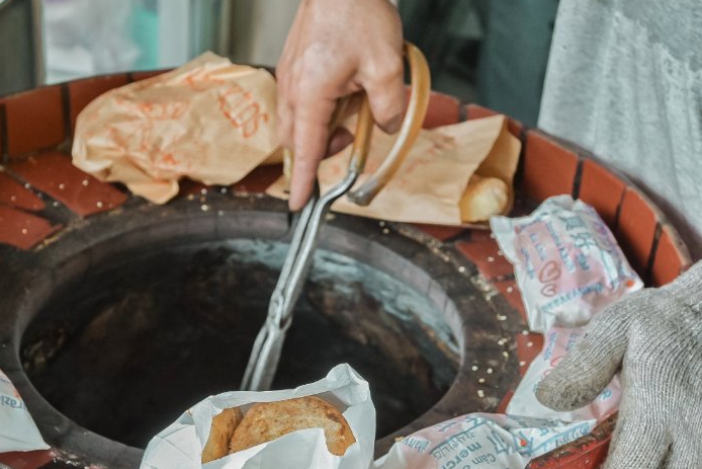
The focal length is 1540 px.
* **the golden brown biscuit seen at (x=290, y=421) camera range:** 3.3 ft
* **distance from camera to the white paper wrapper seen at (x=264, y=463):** 3.1 ft
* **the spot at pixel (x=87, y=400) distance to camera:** 4.4 ft
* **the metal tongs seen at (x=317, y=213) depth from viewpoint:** 4.0 ft
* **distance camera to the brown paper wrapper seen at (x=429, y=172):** 4.3 ft
